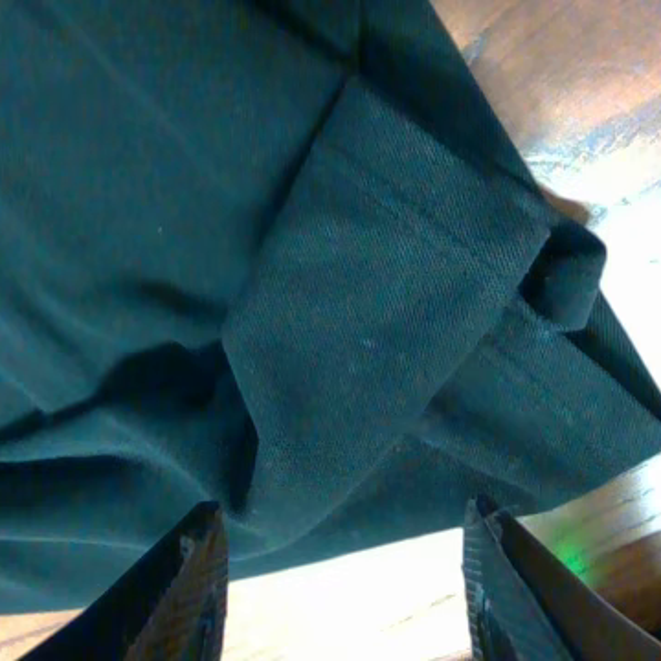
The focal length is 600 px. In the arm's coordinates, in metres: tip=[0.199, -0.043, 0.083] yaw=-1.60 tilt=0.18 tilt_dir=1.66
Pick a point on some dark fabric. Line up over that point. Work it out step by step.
Dark fabric: pixel (177, 265)
Where the gripper would land: (397, 320)
Error right in the picture ~ -0.073 m
Error up in the picture ~ 0.007 m
Picture right, in the arm's axes = (cos(yaw), sin(yaw)) = (cos(-1.60), sin(-1.60)) = (-0.029, -1.000)
Picture up, in the arm's axes = (-sin(yaw), cos(yaw)) = (1.000, -0.029)
Move = error right * picture right + error up * picture up = -0.073 * (-0.029, -1.000) + 0.007 * (1.000, -0.029) = (0.009, 0.073) m
Goal = tip + move = (0.199, -0.043) + (0.009, 0.073) = (0.208, 0.030) m
Distance to move = sqrt(0.009**2 + 0.073**2) = 0.074 m
Lined up before the move (within 0.02 m)? 0.074 >= 0.02, so no
